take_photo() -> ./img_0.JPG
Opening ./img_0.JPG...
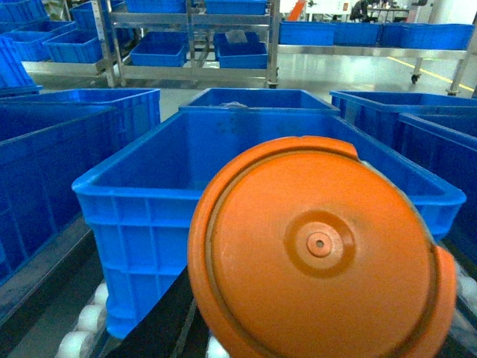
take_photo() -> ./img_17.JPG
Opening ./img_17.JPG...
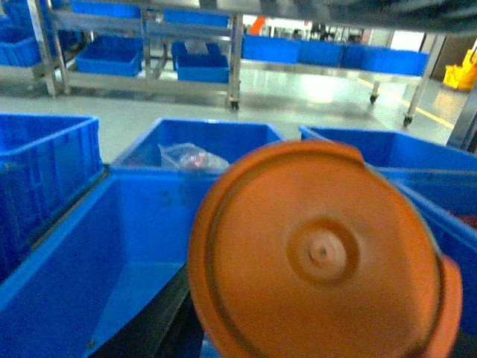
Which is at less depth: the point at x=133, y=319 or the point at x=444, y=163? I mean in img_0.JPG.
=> The point at x=133, y=319 is in front.
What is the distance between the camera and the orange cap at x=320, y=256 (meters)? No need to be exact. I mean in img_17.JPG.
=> Roughly 0.07 metres from the viewpoint.
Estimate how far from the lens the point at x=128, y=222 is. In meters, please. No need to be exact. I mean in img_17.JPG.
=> That's 0.46 metres.
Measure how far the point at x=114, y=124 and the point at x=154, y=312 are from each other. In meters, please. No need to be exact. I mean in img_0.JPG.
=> The distance is about 0.67 metres.
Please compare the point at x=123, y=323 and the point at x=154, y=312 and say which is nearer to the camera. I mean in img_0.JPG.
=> the point at x=154, y=312
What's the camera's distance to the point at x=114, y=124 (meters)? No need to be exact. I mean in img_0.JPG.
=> It's about 0.66 metres away.
